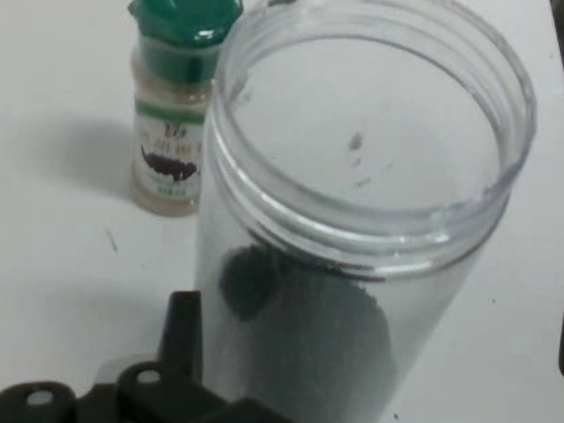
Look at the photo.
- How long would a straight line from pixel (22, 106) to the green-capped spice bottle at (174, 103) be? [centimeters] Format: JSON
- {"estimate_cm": 11.0}
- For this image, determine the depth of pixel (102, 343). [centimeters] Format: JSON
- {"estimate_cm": 30.6}
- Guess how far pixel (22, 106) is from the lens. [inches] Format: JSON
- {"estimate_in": 14.3}
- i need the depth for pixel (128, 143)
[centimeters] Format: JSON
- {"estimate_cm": 35.9}
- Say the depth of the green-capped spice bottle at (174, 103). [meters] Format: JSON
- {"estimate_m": 0.286}
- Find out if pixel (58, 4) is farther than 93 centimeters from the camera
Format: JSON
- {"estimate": false}
